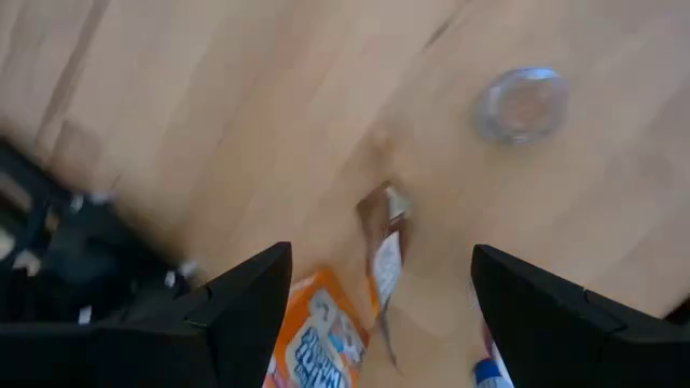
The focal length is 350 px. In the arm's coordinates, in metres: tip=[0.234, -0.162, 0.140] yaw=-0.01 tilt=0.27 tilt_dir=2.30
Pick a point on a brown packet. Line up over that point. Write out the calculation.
Brown packet: at (384, 205)
Going straight down, the gripper lands at: (397, 205)
Offset right in the picture ≈ -0.007 m
Offset up in the picture ≈ 0.002 m
Picture right, in the arm's axes = (cos(yaw), sin(yaw)) = (cos(-0.01), sin(-0.01)) = (1.000, -0.010)
Picture up, in the arm's axes = (-sin(yaw), cos(yaw)) = (0.010, 1.000)
Move = offset right × picture right + offset up × picture up = -0.007 × (1.000, -0.010) + 0.002 × (0.010, 1.000) = (-0.007, 0.002) m
Goal = tip + move = (0.234, -0.162) + (-0.007, 0.002) = (0.227, -0.160) m
Distance to move = √((-0.007)² + 0.002²) = 0.007 m
Lined up before moving (within 0.02 m)? 0.007 < 0.02, so yes
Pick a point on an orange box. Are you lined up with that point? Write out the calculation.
Orange box: at (321, 341)
Going straight down, the gripper lands at: (397, 205)
Offset right in the picture ≈ -0.046 m
Offset up in the picture ≈ -0.087 m
Picture right, in the arm's axes = (cos(yaw), sin(yaw)) = (cos(-0.01), sin(-0.01)) = (1.000, -0.010)
Picture up, in the arm's axes = (-sin(yaw), cos(yaw)) = (0.010, 1.000)
Move = offset right × picture right + offset up × picture up = -0.046 × (1.000, -0.010) + (-0.087) × (0.010, 1.000) = (-0.047, -0.087) m
Goal = tip + move = (0.234, -0.162) + (-0.047, -0.087) = (0.187, -0.249) m
Distance to move = √((-0.047)² + (-0.087)²) = 0.099 m
Lined up (within 0.02 m)? 0.099 ≥ 0.02, so no
